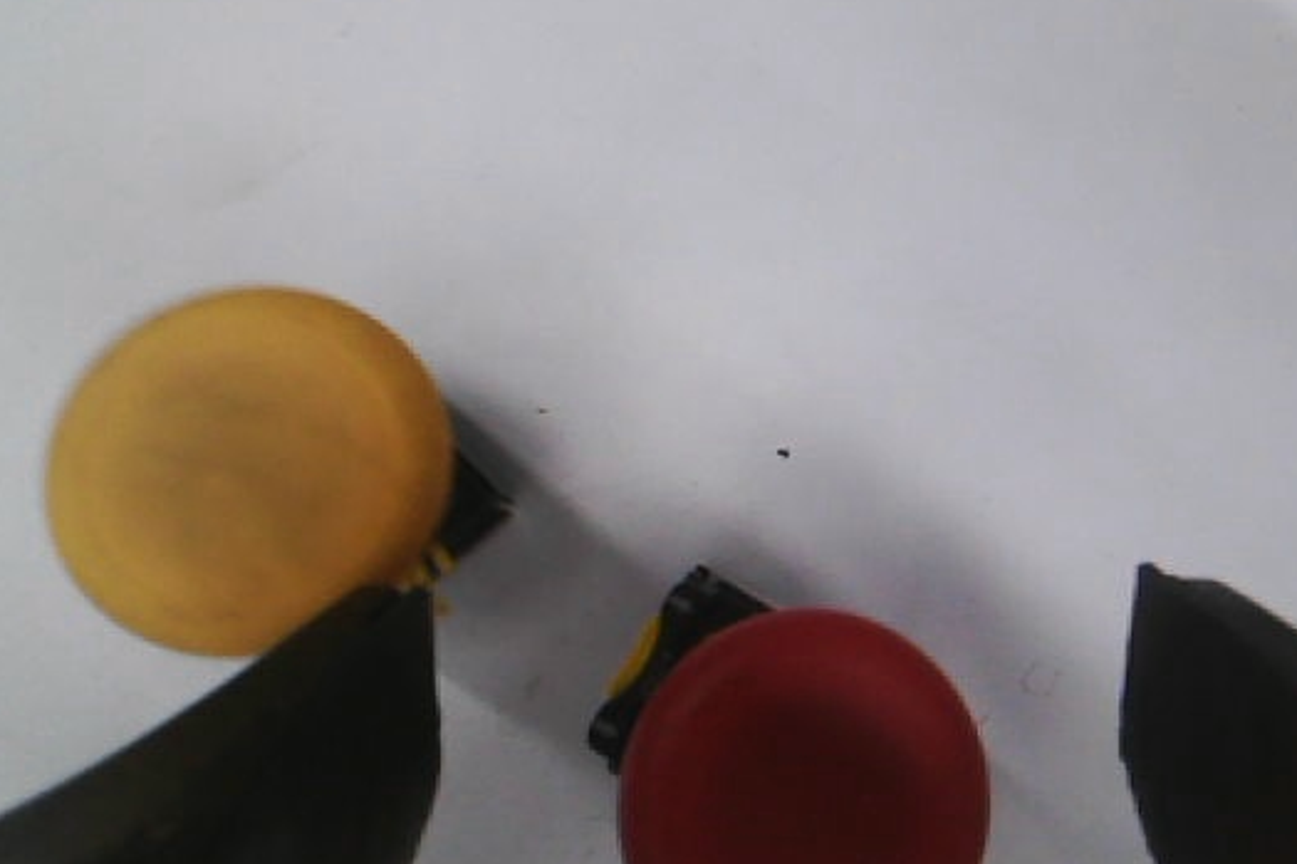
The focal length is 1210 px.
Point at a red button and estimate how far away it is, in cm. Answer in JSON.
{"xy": [808, 798], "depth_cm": 12.4}
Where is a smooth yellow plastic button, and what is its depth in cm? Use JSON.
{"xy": [251, 469], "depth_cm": 12.1}
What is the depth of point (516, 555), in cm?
19.6
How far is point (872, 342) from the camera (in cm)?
20.8
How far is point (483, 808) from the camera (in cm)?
19.1
